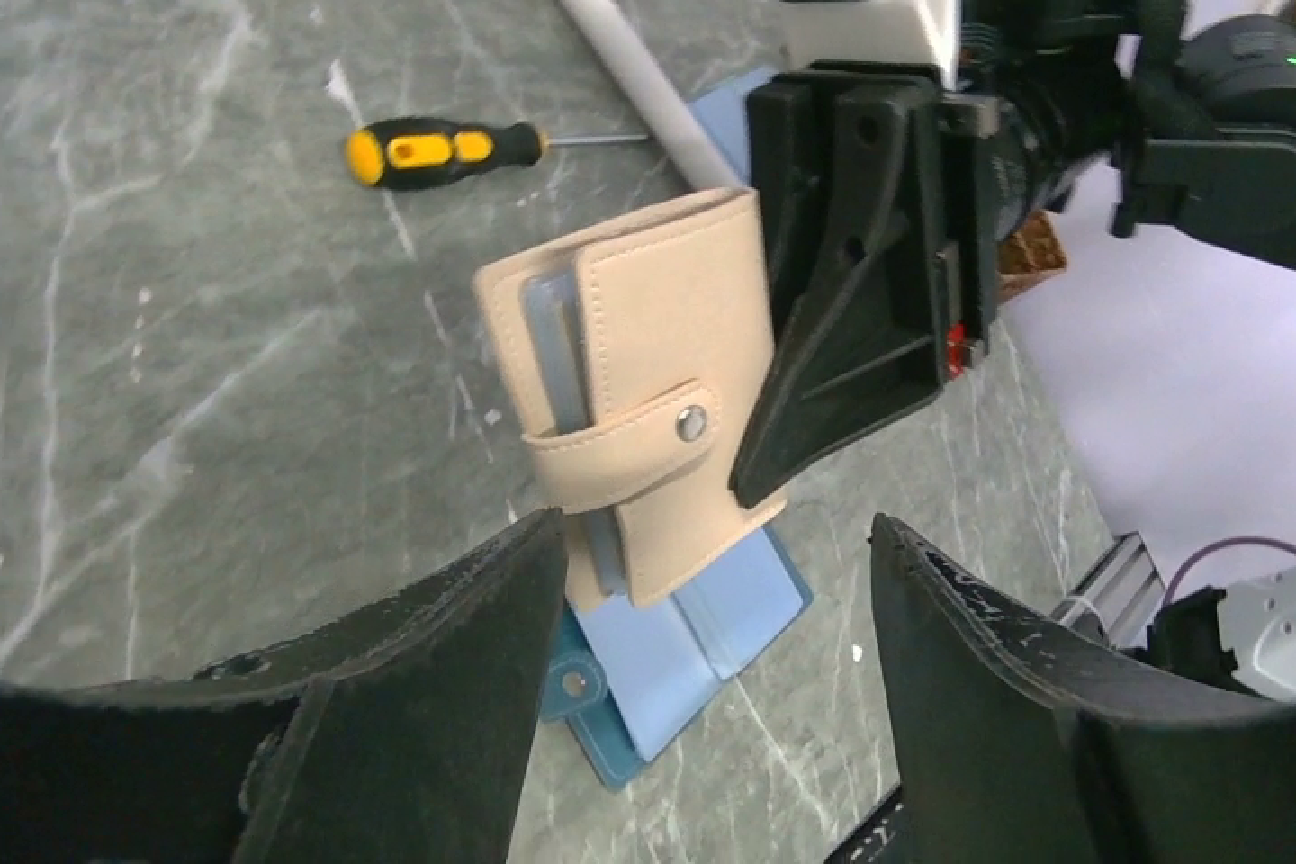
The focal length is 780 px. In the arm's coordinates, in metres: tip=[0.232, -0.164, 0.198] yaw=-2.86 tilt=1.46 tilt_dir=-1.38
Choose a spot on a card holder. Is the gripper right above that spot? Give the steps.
Card holder: pixel (654, 387)
Spot straight below the gripper: (372, 689)
Gap right in the picture ≈ 0.004 m
Gap up in the picture ≈ 0.050 m
Picture right, in the arm's axes = (cos(yaw), sin(yaw)) = (cos(-2.86), sin(-2.86)) = (-0.961, -0.278)
Picture up, in the arm's axes = (-sin(yaw), cos(yaw)) = (0.278, -0.961)
Move = gap right × picture right + gap up × picture up = 0.004 × (-0.961, -0.278) + 0.050 × (0.278, -0.961) = (0.010, -0.049) m
Target = tip + move = (0.232, -0.164) + (0.010, -0.049) = (0.242, -0.213) m
Distance to move = √(0.010² + (-0.049)²) = 0.050 m
Lined up (within 0.02 m)? 0.050 ≥ 0.02, so no
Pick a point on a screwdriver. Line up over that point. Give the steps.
Screwdriver: pixel (438, 152)
Spot straight below the gripper: (372, 689)
Gap right in the picture ≈ -0.040 m (as if seen from straight overhead; perspective puts the point's pixel right of the landing spot)
Gap up in the picture ≈ 0.214 m
Picture right, in the arm's axes = (cos(yaw), sin(yaw)) = (cos(-2.86), sin(-2.86)) = (-0.961, -0.278)
Picture up, in the arm's axes = (-sin(yaw), cos(yaw)) = (0.278, -0.961)
Move = gap right × picture right + gap up × picture up = -0.040 × (-0.961, -0.278) + 0.214 × (0.278, -0.961) = (0.098, -0.195) m
Target = tip + move = (0.232, -0.164) + (0.098, -0.195) = (0.330, -0.359) m
Distance to move = √(0.098² + (-0.195)²) = 0.218 m
Lined up to begin with (within 0.02 m)? 0.218 ≥ 0.02, so no
